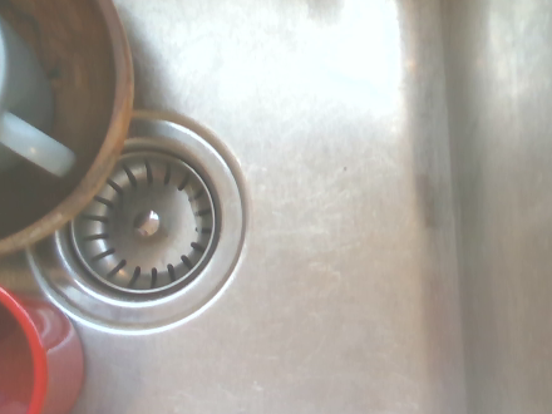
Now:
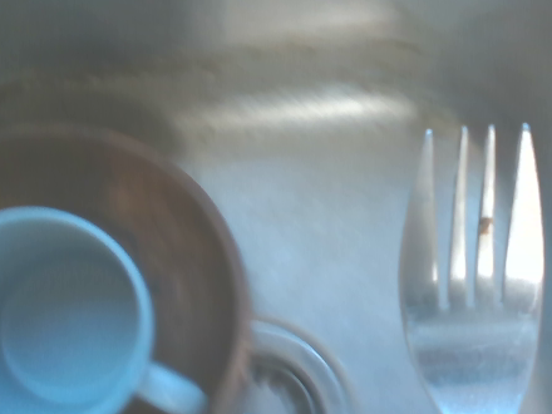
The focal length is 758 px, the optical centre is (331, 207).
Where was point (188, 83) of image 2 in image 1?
out of view
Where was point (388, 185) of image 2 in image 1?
out of view
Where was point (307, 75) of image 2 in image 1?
out of view
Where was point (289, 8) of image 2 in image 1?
out of view
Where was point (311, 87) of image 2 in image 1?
out of view
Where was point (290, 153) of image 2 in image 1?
out of view
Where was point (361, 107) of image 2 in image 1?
out of view
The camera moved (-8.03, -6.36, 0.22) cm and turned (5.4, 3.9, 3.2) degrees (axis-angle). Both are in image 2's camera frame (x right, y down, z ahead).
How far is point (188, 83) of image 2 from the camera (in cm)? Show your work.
Match in image 1: out of view, so can't triangulate
Estimated depth ≈ 40.1 cm
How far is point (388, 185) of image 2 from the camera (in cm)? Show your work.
Match in image 1: out of view, so can't triangulate
Estimated depth ≈ 39.9 cm
